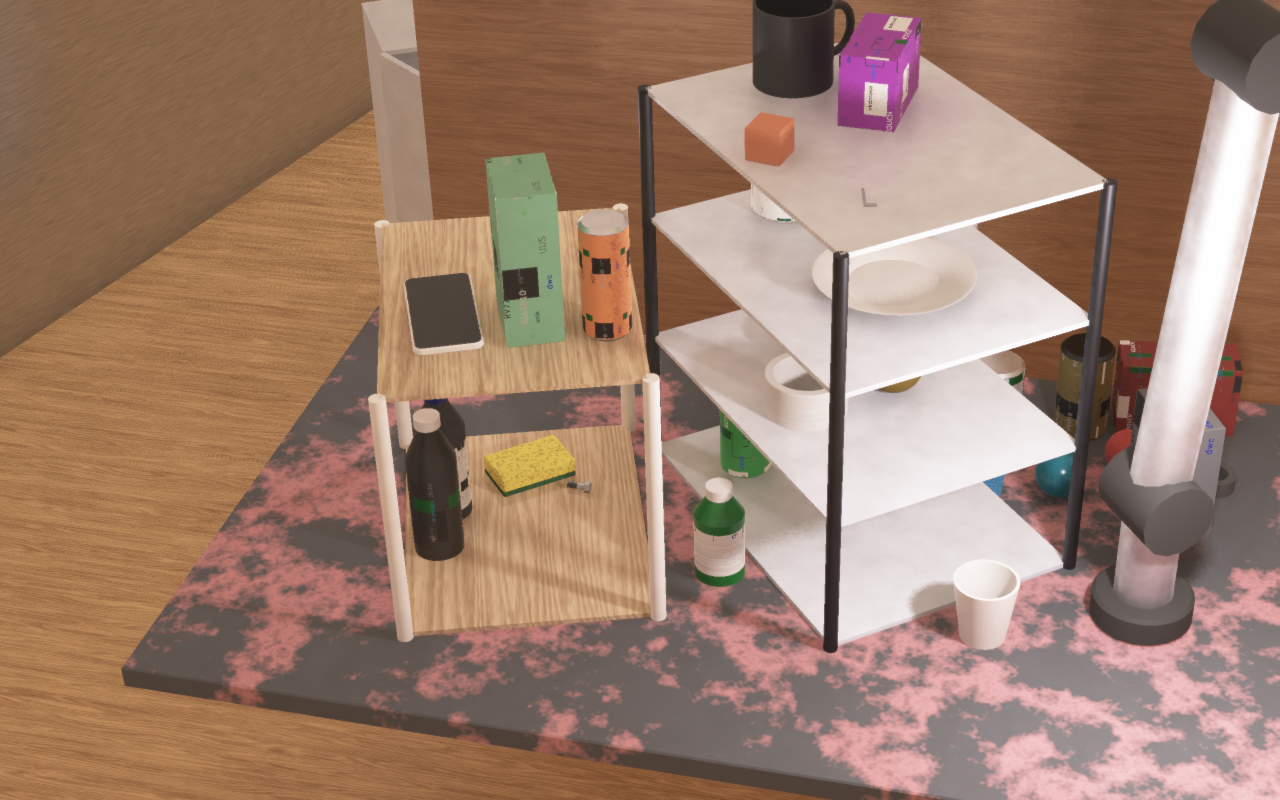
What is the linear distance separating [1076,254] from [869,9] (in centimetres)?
45.3

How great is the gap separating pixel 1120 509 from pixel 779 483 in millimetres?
462

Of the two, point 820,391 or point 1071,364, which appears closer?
point 820,391

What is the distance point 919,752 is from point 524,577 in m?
0.511

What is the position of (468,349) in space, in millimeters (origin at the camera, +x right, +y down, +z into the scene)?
(-181, -53, 2169)

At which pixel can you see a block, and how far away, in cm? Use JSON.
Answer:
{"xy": [769, 139], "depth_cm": 210.9}

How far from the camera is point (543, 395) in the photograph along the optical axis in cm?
267.2

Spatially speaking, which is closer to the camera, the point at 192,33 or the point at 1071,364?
the point at 1071,364

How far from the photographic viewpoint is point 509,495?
8.125 ft

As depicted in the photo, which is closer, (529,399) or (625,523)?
(625,523)

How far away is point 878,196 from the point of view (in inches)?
81.18

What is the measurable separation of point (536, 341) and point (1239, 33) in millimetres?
771

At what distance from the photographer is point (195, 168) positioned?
15.404 feet

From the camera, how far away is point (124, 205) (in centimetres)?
451.5

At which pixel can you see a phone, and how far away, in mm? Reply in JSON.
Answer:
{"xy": [443, 314], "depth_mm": 2219}

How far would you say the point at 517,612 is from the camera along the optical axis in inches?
90.27

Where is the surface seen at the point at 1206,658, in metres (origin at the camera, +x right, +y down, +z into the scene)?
(0.607, 0.277, 2.203)

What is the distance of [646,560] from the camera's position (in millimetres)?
2365

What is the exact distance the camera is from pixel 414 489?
232.8 cm
